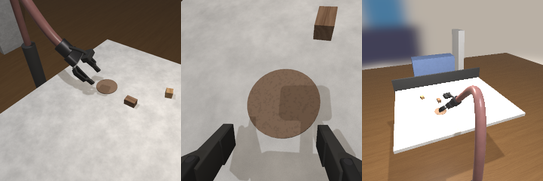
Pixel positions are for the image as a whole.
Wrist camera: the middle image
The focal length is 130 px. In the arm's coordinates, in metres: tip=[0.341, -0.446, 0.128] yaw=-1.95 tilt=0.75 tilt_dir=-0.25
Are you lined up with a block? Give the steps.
Block: at (325, 23)
Where the gripper would land, going straight down: (282, 139)
Error right in the picture ≈ 0.067 m
Error up in the picture ≈ 0.165 m
Picture right, in the arm's axes = (cos(yaw), sin(yaw)) = (cos(-1.95), sin(-1.95)) = (-0.370, -0.929)
Picture up, in the arm's axes = (-sin(yaw), cos(yaw)) = (0.929, -0.370)
Move = error right × picture right + error up × picture up = 0.067 × (-0.370, -0.929) + 0.165 × (0.929, -0.370) = (0.128, -0.123) m
New position = tip + move = (0.341, -0.446) + (0.128, -0.123) = (0.469, -0.569) m
Distance to move = √(0.128² + (-0.123)²) = 0.178 m
Lined up (within 0.02 m)? 0.178 ≥ 0.02, so no
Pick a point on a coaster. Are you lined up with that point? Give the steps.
Coaster: at (283, 103)
Where the gripper would land, going straight down: (282, 139)
Error right in the picture ≈ 0.001 m
Error up in the picture ≈ 0.046 m
Picture right, in the arm's axes = (cos(yaw), sin(yaw)) = (cos(-1.95), sin(-1.95)) = (-0.370, -0.929)
Picture up, in the arm's axes = (-sin(yaw), cos(yaw)) = (0.929, -0.370)
Move = error right × picture right + error up × picture up = 0.001 × (-0.370, -0.929) + 0.046 × (0.929, -0.370) = (0.042, -0.018) m
New position = tip + move = (0.341, -0.446) + (0.042, -0.018) = (0.383, -0.464) m
Distance to move = √(0.042² + (-0.018)²) = 0.046 m
Lined up (within 0.02 m)? 0.046 ≥ 0.02, so no
